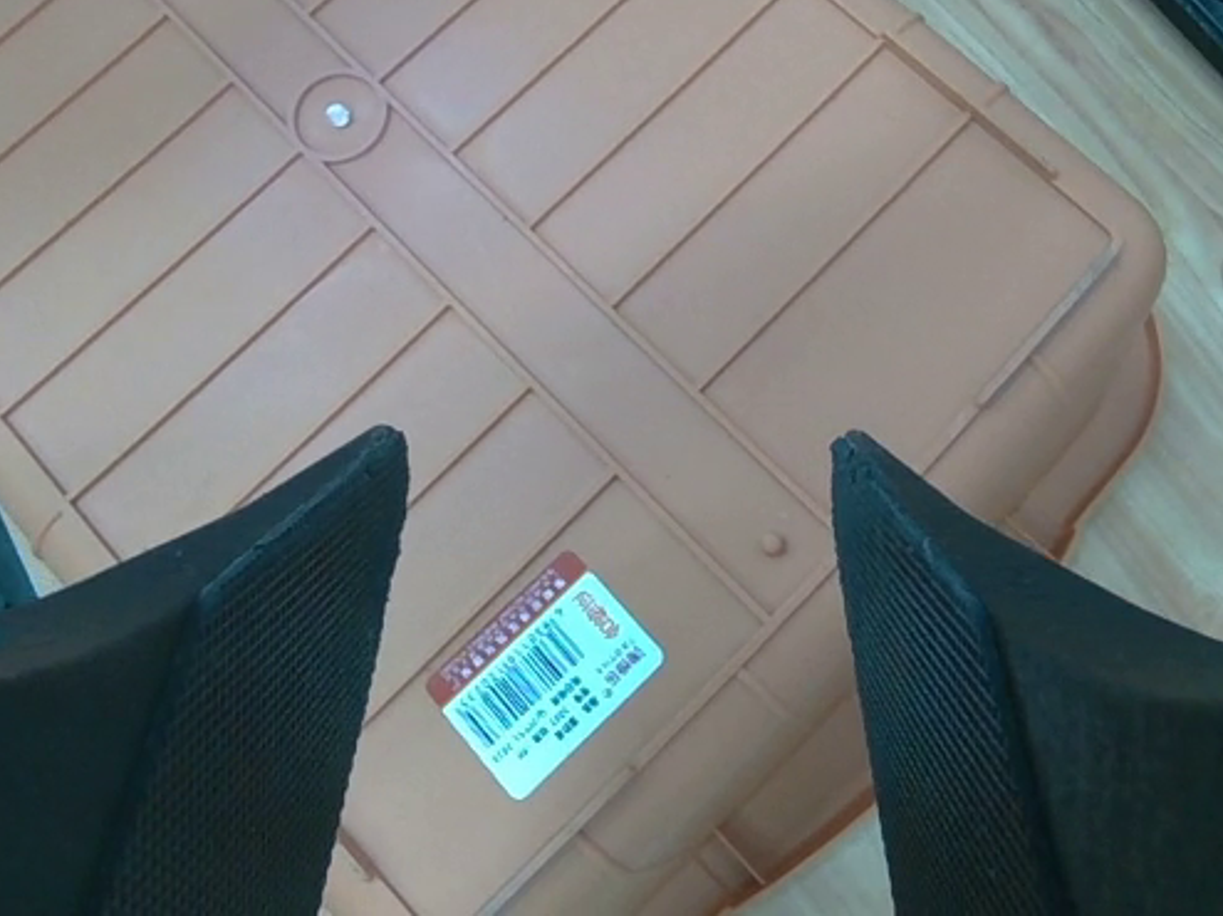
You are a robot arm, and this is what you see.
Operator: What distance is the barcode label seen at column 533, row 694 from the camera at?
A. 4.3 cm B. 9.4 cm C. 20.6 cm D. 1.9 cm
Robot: C.
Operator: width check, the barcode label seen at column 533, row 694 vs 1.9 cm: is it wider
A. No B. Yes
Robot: B.
